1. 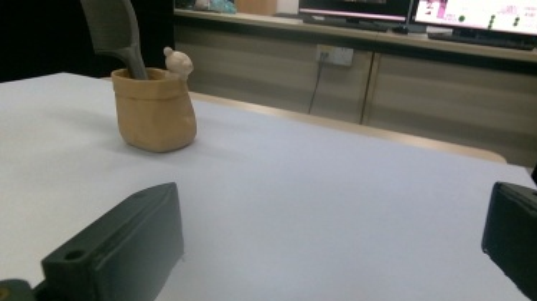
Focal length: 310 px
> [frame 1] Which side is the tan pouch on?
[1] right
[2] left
2
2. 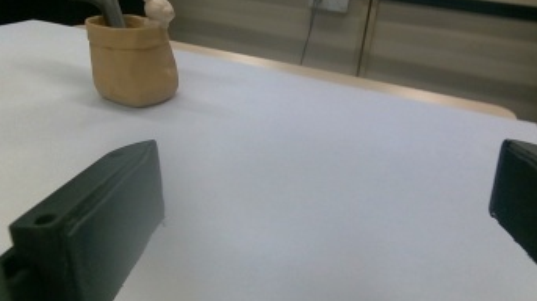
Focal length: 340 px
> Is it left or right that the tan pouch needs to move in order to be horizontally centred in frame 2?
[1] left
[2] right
2
